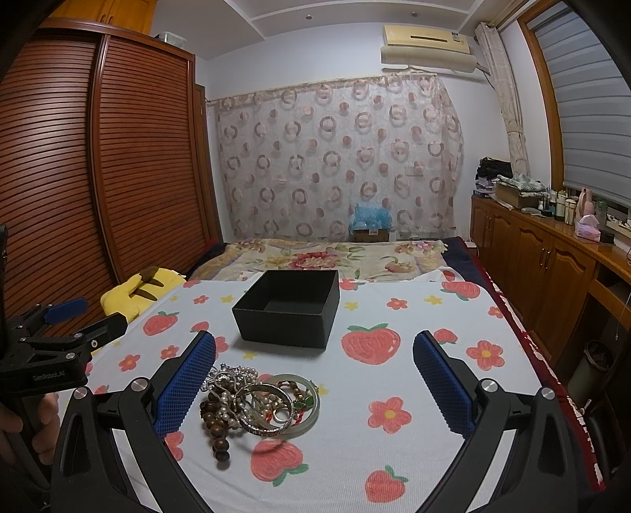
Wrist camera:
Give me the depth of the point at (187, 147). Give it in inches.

45.3 in

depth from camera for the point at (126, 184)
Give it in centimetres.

76.7 cm

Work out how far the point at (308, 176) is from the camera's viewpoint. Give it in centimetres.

208.9 cm

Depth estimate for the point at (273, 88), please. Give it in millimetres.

1796 mm

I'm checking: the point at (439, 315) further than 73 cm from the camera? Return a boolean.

false

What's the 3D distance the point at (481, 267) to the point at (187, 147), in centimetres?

173.7 cm

